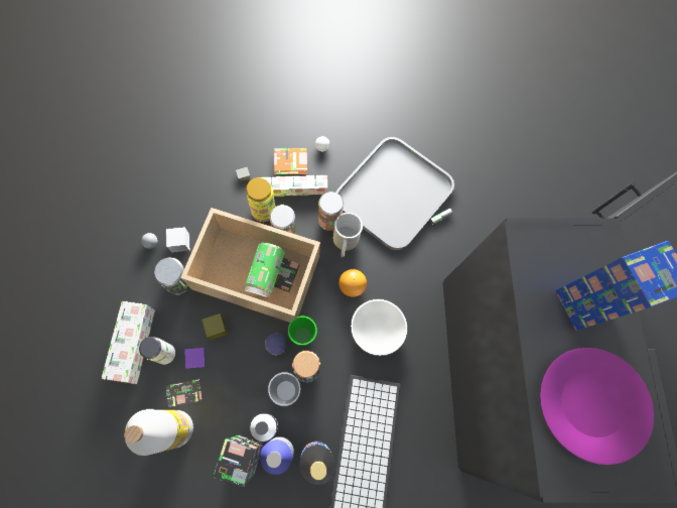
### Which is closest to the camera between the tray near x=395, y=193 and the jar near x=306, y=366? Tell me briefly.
The jar, by the look of it.

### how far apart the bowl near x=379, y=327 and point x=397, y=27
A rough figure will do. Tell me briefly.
About 1.0 m.

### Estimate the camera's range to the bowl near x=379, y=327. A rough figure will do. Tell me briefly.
1.3 m.

